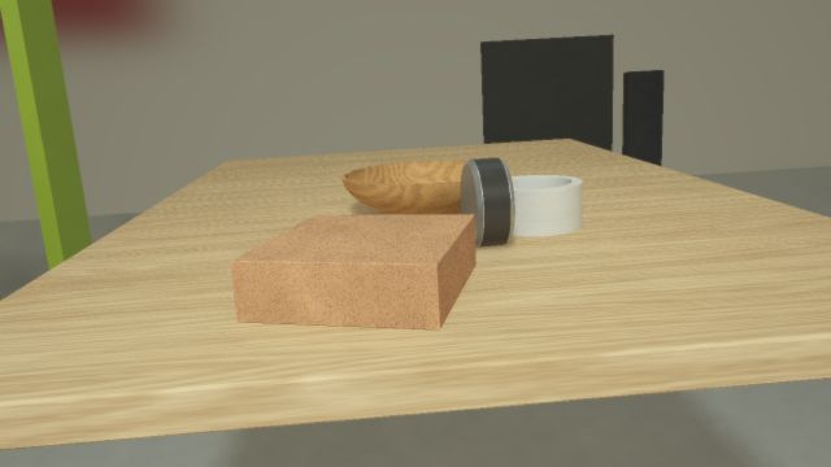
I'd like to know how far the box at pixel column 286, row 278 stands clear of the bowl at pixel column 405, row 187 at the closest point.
12 centimeters
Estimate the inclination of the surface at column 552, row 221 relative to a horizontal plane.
90 deg
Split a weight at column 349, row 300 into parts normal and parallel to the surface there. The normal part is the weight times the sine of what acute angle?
0 deg
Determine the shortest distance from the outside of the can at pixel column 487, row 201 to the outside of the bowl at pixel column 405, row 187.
4 centimeters
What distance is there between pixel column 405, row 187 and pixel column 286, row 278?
28 centimeters
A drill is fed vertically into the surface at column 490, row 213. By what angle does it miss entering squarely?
87 deg
